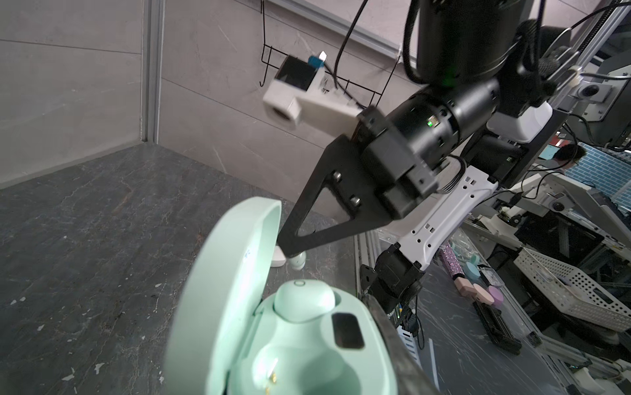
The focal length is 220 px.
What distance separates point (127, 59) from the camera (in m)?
0.58

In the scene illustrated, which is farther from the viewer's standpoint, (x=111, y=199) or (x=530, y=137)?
(x=111, y=199)

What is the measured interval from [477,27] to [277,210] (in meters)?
0.15

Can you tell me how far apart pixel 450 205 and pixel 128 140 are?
2.874ft

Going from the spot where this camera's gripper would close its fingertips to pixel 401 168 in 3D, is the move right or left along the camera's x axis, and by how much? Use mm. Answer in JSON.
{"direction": "right", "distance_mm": 54}

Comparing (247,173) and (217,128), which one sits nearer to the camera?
(217,128)

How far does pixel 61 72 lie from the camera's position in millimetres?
456

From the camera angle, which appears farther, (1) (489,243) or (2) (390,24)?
(1) (489,243)

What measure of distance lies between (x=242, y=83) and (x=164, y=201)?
1.219ft

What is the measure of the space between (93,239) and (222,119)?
0.44 m

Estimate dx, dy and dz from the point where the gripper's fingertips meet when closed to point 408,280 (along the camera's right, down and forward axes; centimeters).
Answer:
(17.1, 10.9, 30.9)

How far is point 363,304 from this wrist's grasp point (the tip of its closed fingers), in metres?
0.02

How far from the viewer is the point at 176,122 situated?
0.73 m

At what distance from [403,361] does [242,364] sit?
0.152 feet

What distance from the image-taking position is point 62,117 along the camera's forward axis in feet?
1.59

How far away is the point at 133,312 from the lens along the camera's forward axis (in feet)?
1.06

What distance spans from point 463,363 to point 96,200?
0.82 metres

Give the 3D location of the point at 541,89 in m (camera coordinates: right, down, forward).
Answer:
(0.185, -0.074, 0.180)

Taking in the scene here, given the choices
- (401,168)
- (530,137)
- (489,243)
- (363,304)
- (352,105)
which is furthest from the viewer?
(489,243)

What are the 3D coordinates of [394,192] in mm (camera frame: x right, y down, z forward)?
(51, 3, 142)

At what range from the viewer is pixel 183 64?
2.136ft

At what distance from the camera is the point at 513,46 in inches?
6.53

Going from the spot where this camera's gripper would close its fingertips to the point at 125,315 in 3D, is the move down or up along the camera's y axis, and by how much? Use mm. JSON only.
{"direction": "down", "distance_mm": 122}

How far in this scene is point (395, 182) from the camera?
140 mm

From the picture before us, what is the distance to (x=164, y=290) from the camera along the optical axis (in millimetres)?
362

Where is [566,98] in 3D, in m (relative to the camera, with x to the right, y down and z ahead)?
(0.618, -0.201, 0.541)

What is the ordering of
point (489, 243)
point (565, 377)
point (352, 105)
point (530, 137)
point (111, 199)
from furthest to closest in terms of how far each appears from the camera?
point (489, 243) > point (565, 377) > point (111, 199) > point (530, 137) > point (352, 105)
